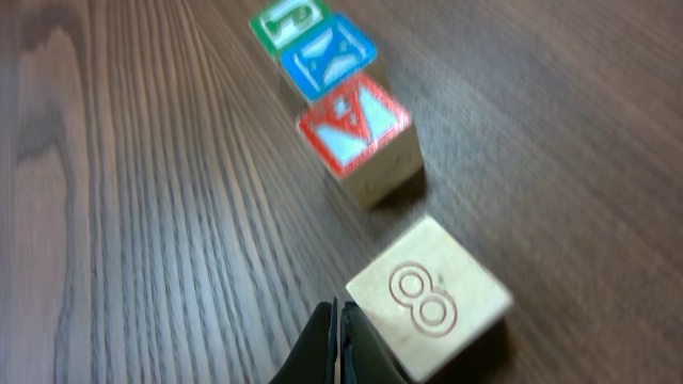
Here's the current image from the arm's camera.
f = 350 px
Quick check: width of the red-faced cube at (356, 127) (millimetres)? Roughly 30 millimetres.
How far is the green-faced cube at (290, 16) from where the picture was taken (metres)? Somewhere near 0.141 metres.
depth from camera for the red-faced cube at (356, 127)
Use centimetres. The camera is 11.0 centimetres from the red-faced cube at (356, 127).
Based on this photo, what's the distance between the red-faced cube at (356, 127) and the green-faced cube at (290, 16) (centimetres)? The distance is about 6.5 centimetres.
